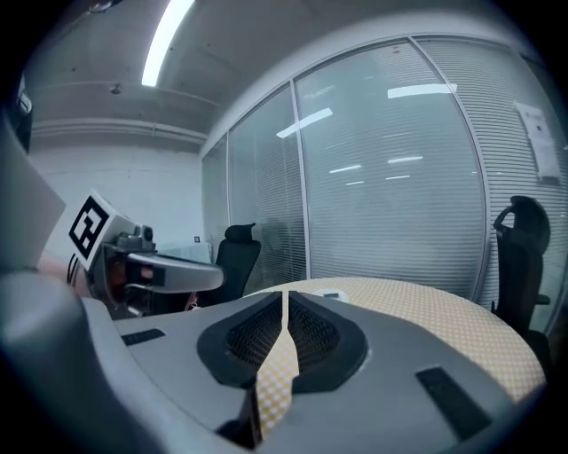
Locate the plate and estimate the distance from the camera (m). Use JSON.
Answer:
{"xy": [330, 293], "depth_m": 0.491}

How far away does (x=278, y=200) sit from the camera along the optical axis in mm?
1077

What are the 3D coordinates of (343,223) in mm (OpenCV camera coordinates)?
(345, -17, 759)

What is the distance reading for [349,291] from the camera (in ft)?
1.660

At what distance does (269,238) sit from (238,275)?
414mm

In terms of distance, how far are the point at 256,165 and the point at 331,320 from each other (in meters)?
1.349

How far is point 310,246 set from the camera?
2.985ft

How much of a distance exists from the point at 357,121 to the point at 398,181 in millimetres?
430

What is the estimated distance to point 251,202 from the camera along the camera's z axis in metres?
1.292

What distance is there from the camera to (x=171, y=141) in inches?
72.28

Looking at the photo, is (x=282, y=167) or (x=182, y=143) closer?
(x=282, y=167)

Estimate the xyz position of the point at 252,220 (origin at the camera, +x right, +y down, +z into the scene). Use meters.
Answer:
(-0.323, -0.055, 1.307)

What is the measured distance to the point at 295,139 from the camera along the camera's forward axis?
35.90 inches

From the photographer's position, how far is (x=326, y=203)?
81.7 cm

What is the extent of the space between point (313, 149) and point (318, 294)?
0.869 m

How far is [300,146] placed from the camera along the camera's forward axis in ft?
2.896

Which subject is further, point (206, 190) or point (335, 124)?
point (206, 190)

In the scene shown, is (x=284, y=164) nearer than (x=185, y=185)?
Yes
